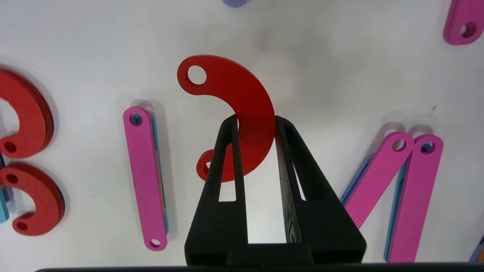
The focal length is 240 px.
Operator: Using pixel coordinates with the origin at the top-left corner, does the red C-shaped curve have a larger x value than the pink strip?
Robot: yes
Operator: Counting pixel rows from the top of the image, which of the pink strip or the red C-shaped curve has the higher row index?
Robot: the pink strip
Operator: In the OpenGL convention, where the camera looks down the negative z axis, which object has a z value nearer to zero, the red C-shaped curve or the pink strip?
Robot: the red C-shaped curve
Operator: Which side of the red C-shaped curve would I tap, right or left as seen in the image, to move it closer to the pink strip?
Robot: right
Operator: With +z pointing forward from the camera, does the red C-shaped curve have the greater z coordinate compared with the pink strip?
Robot: no
